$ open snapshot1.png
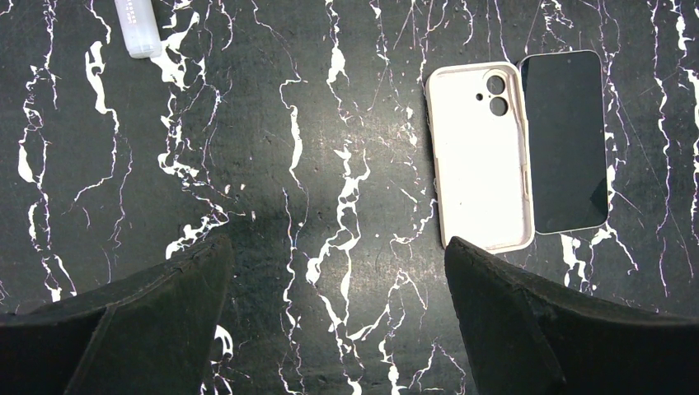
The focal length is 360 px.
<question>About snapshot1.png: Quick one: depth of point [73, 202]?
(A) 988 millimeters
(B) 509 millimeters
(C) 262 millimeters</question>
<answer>(C) 262 millimeters</answer>
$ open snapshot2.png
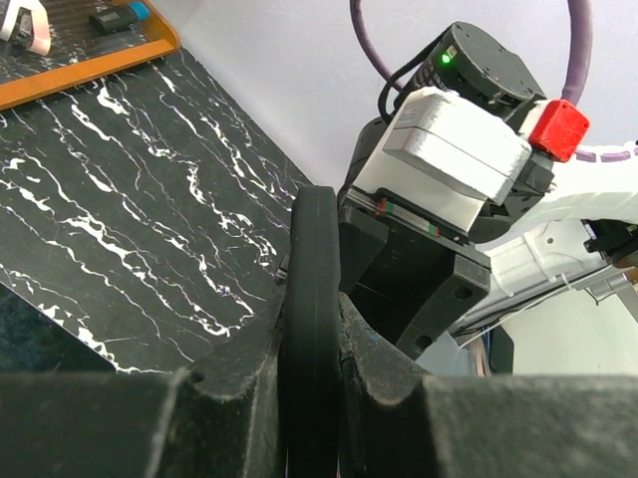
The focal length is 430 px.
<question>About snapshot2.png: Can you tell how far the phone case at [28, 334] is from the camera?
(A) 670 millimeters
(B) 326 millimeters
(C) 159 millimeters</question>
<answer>(B) 326 millimeters</answer>
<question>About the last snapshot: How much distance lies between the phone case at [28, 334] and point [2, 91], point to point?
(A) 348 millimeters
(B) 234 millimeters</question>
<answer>(B) 234 millimeters</answer>
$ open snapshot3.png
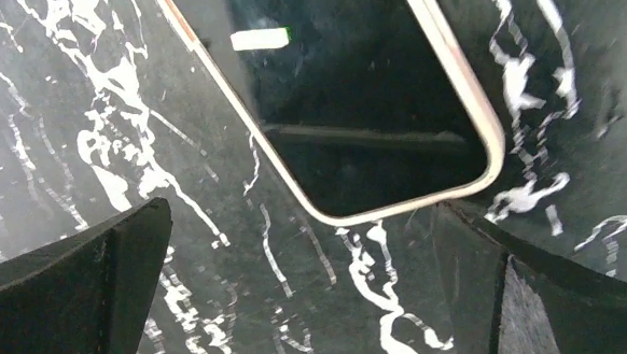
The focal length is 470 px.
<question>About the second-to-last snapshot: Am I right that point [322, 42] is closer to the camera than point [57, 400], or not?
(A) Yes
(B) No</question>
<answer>(B) No</answer>
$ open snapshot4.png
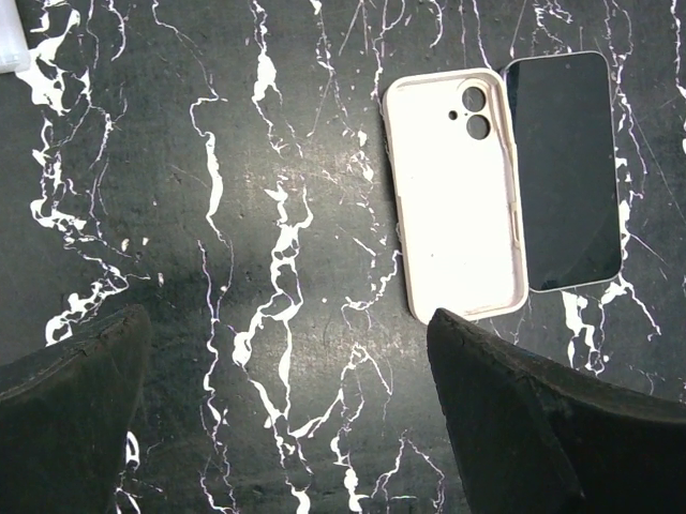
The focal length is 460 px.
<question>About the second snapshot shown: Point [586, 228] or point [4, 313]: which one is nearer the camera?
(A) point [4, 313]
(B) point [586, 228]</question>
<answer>(A) point [4, 313]</answer>
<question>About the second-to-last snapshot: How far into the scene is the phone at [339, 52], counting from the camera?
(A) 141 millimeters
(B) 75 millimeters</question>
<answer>(A) 141 millimeters</answer>
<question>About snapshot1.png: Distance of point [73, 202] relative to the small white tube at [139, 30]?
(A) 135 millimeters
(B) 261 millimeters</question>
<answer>(A) 135 millimeters</answer>
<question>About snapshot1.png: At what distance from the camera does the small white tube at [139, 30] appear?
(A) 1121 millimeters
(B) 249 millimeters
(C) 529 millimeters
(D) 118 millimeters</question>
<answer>(B) 249 millimeters</answer>
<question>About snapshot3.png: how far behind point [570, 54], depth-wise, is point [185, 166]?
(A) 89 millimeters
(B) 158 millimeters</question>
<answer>(A) 89 millimeters</answer>
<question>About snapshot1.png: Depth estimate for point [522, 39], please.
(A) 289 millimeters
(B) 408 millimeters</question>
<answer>(A) 289 millimeters</answer>
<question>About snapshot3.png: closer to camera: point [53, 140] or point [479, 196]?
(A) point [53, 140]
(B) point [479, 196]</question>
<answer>(B) point [479, 196]</answer>
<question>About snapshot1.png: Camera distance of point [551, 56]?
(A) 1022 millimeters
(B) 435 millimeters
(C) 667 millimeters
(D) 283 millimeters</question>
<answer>(D) 283 millimeters</answer>
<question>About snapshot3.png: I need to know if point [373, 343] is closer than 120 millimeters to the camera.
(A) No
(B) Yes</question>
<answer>(A) No</answer>
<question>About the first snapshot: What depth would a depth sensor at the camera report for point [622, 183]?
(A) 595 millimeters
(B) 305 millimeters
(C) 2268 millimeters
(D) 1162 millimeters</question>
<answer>(B) 305 millimeters</answer>
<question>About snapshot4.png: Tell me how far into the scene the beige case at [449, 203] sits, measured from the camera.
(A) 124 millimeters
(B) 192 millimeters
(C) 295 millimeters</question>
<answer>(C) 295 millimeters</answer>
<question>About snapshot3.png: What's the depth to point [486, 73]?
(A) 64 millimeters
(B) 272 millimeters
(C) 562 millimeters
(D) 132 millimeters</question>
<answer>(D) 132 millimeters</answer>
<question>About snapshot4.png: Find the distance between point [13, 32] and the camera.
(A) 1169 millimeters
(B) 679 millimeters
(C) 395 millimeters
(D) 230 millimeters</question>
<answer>(D) 230 millimeters</answer>
